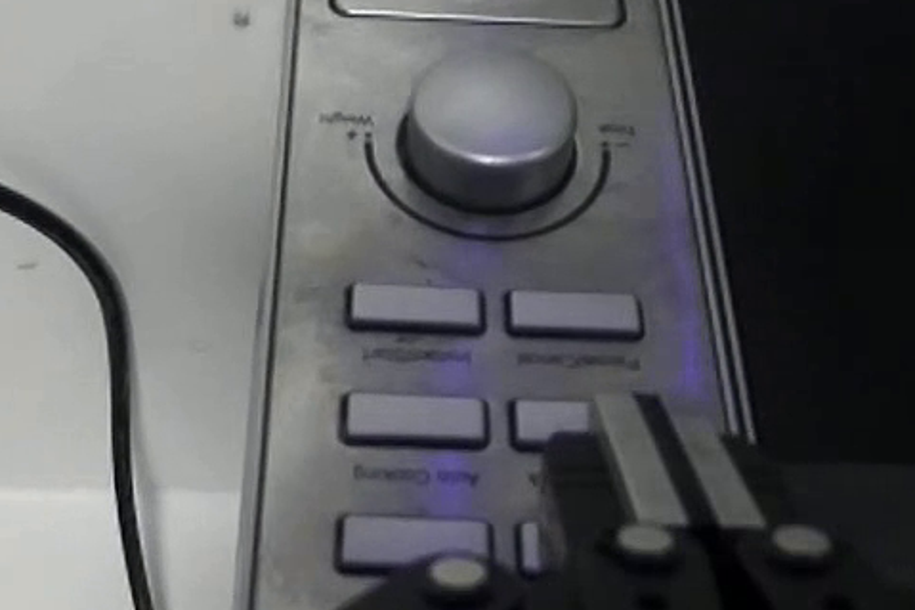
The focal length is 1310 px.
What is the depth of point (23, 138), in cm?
36.6
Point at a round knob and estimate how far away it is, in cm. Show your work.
Pixel: (491, 121)
Edges: (402, 132), (574, 132)
Size in the image = 574 - 402 = 172 px
Real size ~ 3.1 cm
Depth = focal length * real size / size in the image = 1310 * 3.1 / 172 = 23.6 cm
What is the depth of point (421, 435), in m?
0.20
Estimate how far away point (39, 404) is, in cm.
48.0
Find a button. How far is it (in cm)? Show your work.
Pixel: (541, 312)
Edges: (509, 312), (641, 317)
Size in the image = sqrt((641 - 509)**2 + (317 - 312)**2) = 132 px
Real size ~ 2.2 cm
Depth = focal length * real size / size in the image = 1310 * 2.2 / 132 = 21.8 cm
